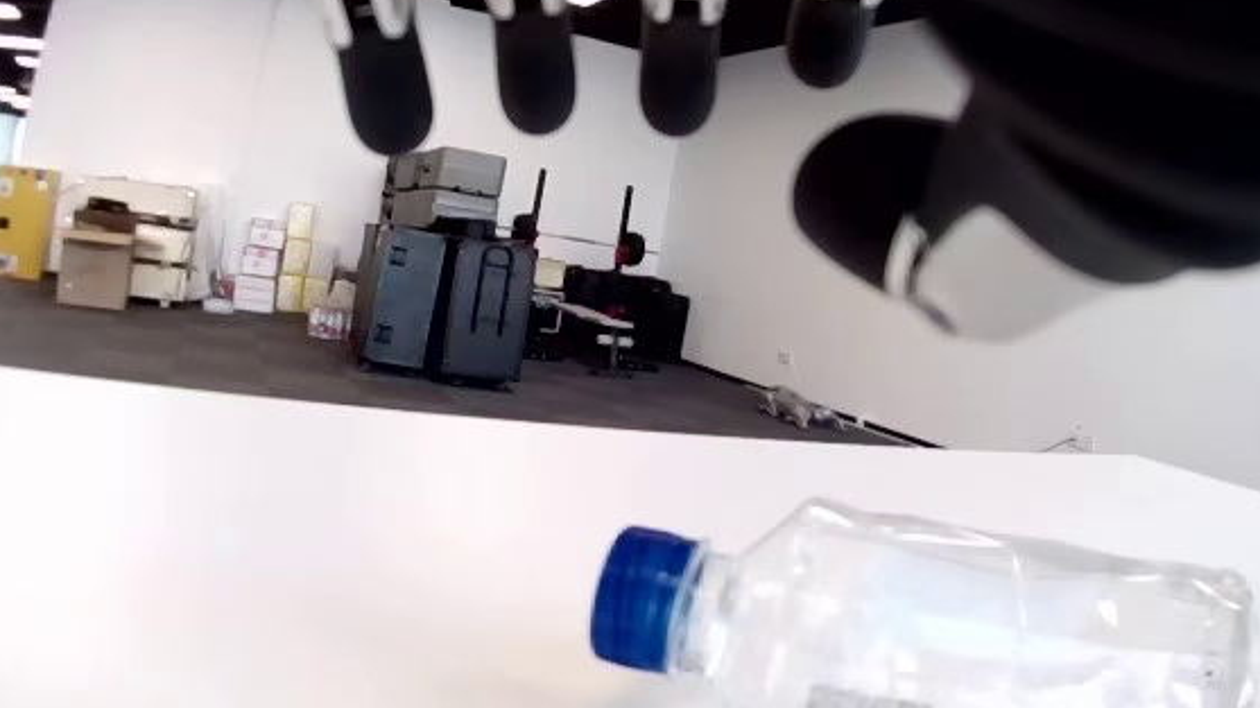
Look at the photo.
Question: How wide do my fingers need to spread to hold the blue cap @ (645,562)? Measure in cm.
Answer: It measures about 1.5 cm.

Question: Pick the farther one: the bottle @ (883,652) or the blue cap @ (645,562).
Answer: The blue cap, by depth.

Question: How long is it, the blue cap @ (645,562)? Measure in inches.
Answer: Around 1.1 in long.

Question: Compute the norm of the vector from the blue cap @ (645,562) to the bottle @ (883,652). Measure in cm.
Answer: That's roughly 5.2 cm.

